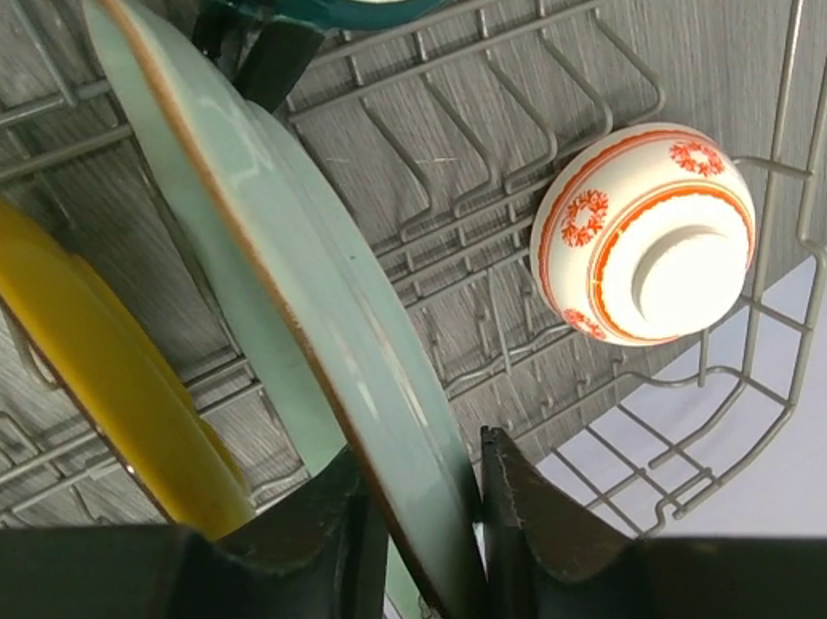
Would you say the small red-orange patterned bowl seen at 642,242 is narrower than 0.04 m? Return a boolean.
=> false
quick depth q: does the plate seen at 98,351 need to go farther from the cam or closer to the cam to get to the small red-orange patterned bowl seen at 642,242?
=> farther
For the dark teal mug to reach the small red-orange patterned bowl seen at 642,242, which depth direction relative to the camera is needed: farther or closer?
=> farther
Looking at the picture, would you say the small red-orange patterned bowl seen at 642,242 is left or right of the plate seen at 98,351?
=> right
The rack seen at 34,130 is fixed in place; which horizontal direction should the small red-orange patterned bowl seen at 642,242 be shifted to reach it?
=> left
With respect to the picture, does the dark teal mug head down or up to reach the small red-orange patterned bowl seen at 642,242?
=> down
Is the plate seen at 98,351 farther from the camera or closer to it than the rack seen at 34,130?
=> closer
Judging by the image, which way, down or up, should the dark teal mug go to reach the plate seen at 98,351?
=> down
